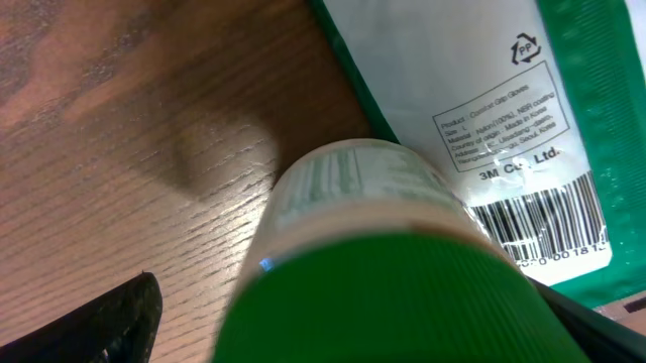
Prompt: Would a gripper starting at the right edge of the image have more or less risk of hitting the printed barcode than one at the left edge?
A. more B. less
Response: A

Prompt: In the camera view, does sliding the green lid away from the mint-green soft plastic pack mean moving it left or right?
A. right B. left
Response: B

Prompt: Looking at a transparency of this image from the side where it reads correctly, is the mint-green soft plastic pack to the right or left?
A. right B. left
Response: A

Prompt: Were the printed barcode and the green lid swapped, would the camera then see the green lid to the left or right of the printed barcode?
A. right B. left
Response: A

